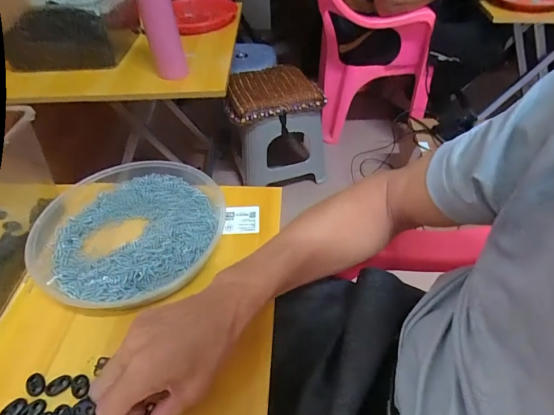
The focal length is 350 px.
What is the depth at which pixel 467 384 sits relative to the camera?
247 millimetres

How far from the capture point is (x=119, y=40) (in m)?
0.93

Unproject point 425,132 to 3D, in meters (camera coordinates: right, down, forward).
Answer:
(0.447, -0.225, 1.043)

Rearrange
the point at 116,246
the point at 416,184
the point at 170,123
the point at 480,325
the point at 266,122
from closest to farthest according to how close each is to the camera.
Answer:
the point at 480,325
the point at 416,184
the point at 116,246
the point at 266,122
the point at 170,123

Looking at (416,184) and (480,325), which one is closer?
(480,325)

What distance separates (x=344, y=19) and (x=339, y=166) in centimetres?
47.9

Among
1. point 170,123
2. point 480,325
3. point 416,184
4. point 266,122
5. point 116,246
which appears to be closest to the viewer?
point 480,325

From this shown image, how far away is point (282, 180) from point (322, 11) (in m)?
0.56

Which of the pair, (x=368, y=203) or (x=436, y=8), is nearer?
(x=368, y=203)

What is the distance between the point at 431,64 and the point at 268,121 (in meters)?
0.62

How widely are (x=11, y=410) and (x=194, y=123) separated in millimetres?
1056

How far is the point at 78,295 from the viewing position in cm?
37.3

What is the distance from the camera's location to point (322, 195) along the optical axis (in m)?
1.29

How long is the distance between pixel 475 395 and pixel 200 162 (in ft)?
4.11

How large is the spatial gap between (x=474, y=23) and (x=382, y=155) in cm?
51.5

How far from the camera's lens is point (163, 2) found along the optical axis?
0.68 metres

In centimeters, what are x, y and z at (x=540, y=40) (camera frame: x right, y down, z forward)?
(95.9, -60.6, 125.9)

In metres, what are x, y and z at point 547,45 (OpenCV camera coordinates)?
(0.989, -0.594, 1.268)

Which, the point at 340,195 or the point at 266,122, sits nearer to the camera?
the point at 340,195

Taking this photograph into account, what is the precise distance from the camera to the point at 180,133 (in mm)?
1275

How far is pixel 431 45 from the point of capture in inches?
44.28

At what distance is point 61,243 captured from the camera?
0.43 metres

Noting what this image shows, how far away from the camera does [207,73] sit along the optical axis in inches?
57.00
